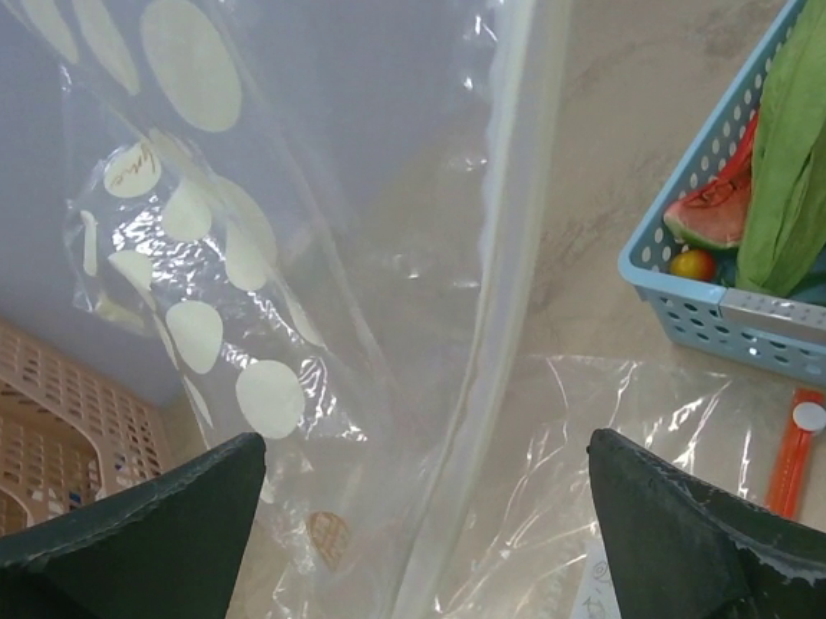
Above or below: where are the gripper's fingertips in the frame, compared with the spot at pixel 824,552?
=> Above
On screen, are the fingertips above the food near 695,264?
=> No
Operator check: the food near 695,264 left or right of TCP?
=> Right
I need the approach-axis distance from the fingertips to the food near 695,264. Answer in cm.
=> Around 17.2cm
